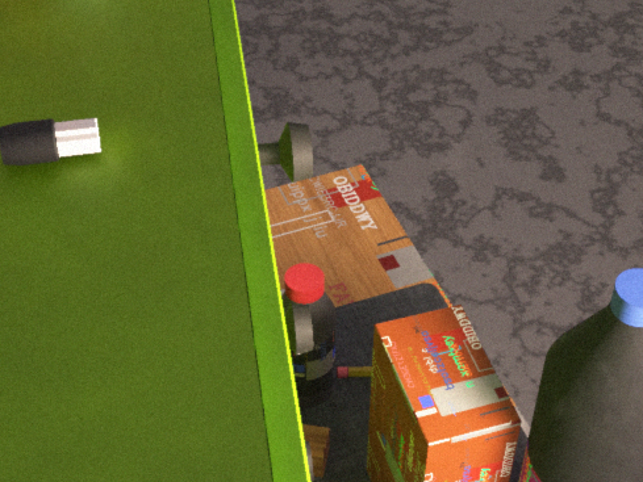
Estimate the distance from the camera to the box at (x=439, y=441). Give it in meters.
0.756 m
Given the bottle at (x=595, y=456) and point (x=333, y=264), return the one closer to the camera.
The bottle at (x=595, y=456)
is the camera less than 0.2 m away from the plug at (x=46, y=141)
Nope
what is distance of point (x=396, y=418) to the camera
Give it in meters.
0.820 m
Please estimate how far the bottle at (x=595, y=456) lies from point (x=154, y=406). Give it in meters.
0.404 m
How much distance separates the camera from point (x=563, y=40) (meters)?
2.620 m
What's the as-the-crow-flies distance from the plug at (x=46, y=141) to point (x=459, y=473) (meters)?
0.439 m
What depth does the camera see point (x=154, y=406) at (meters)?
0.371 m
